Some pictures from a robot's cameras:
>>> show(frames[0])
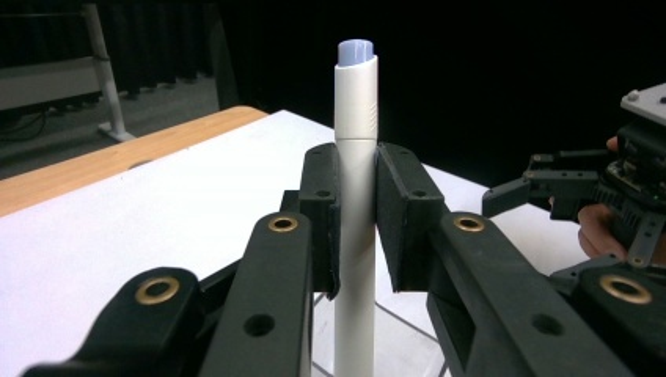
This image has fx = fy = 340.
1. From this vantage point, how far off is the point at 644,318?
It's 5.1 cm away.
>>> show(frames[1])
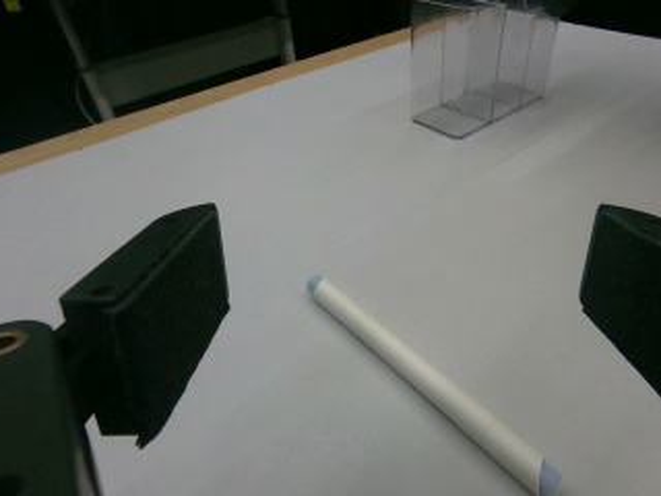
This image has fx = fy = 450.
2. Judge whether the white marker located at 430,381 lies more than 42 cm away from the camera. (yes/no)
No.
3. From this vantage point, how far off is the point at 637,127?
That's 35.7 cm.
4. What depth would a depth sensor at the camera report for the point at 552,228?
Looks like 27.3 cm.
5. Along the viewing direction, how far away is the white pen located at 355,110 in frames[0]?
The depth is 9.7 cm.
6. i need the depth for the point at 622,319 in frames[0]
About 5.1 cm.
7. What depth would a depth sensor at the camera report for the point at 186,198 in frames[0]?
It's roughly 36.5 cm from the lens.
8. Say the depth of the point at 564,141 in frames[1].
Depth: 35.3 cm.
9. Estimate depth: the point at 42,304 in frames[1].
It's 28.1 cm away.
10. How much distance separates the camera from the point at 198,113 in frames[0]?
Approximately 208.6 cm.
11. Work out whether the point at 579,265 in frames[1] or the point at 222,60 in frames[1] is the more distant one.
The point at 222,60 in frames[1] is further.
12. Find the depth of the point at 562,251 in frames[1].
25.7 cm.
